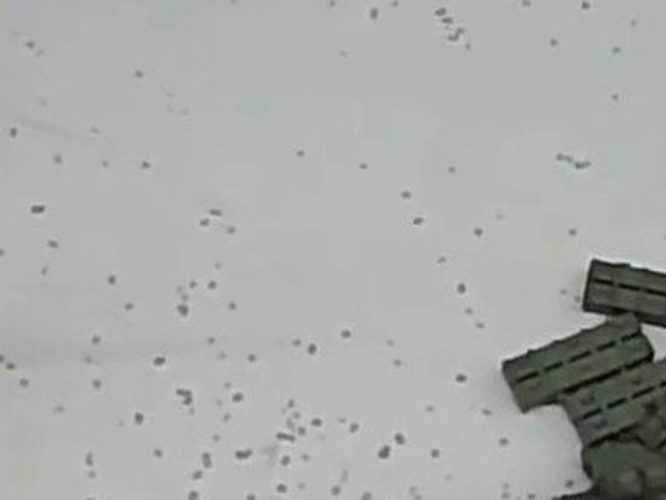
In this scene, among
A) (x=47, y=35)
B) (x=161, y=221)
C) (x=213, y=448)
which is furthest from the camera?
(x=47, y=35)

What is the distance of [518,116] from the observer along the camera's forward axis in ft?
1.02

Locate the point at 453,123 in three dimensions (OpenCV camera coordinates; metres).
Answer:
(0.030, -0.032, 0.312)

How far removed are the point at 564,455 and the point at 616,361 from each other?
0.02m

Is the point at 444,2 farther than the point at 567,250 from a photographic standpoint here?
Yes

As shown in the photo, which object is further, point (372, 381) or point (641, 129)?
point (641, 129)

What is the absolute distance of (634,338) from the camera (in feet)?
0.90

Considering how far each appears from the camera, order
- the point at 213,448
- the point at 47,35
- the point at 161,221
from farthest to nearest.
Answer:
the point at 47,35 > the point at 161,221 > the point at 213,448

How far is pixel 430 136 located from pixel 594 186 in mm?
42

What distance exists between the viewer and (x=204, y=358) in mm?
285

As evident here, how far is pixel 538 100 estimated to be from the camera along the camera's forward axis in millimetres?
314

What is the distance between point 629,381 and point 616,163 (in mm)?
61

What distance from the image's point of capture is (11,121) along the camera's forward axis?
32.2cm

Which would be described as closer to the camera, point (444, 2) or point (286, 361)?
point (286, 361)

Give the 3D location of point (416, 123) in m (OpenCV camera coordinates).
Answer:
(0.021, -0.032, 0.313)

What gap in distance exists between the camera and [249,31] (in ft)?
1.09

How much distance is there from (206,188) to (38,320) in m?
0.05

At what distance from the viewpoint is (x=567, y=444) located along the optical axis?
0.27 metres

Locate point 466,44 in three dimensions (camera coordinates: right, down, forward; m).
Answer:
(0.035, -0.053, 0.325)

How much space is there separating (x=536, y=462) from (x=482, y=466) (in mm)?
11

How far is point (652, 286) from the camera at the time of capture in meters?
0.28

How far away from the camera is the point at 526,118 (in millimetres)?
311

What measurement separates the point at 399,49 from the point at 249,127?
0.147 ft
